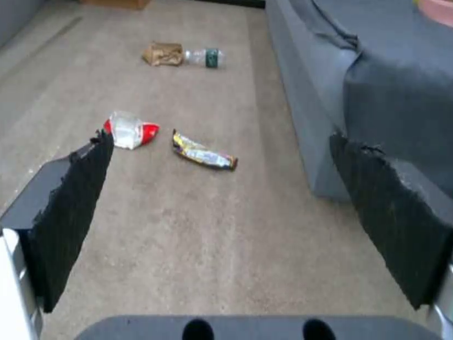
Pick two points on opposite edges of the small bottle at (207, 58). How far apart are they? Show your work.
True size ≈ 17.8 cm
Opposite edges: (184, 58), (224, 58)
Size in the image = 224 - 184 = 40 px
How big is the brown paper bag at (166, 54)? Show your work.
True size ≈ 17.8 cm
Opposite edges: (142, 54), (183, 54)
Size in the image = 183 - 142 = 41 px
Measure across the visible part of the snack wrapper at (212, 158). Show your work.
True size ≈ 19.5 cm
Opposite edges: (172, 140), (234, 168)
Size in the image = √((234 - 172)² + (168 - 140)²) = 68 px
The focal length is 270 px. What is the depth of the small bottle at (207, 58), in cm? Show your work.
Depth = focal length × true size / size in the image = 270 × 17.8 / 40 = 120.2 cm
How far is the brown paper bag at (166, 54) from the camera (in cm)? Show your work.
Depth = focal length × true size / size in the image = 270 × 17.8 / 41 = 117.2 cm
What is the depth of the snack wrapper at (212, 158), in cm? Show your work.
Depth = focal length × true size / size in the image = 270 × 19.5 / 68 = 77.4 cm
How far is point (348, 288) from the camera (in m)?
0.544
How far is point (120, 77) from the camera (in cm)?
107.2
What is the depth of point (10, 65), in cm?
107.8
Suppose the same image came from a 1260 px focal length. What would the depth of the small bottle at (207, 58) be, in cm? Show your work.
Depth = focal length × true size / size in the image = 1260 × 17.8 / 40 = 560.7 cm
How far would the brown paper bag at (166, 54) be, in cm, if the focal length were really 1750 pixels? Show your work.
Depth = focal length × true size / size in the image = 1750 × 17.8 / 41 = 759.8 cm
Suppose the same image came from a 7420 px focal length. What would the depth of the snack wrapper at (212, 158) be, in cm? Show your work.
Depth = focal length × true size / size in the image = 7420 × 19.5 / 68 = 2127.8 cm
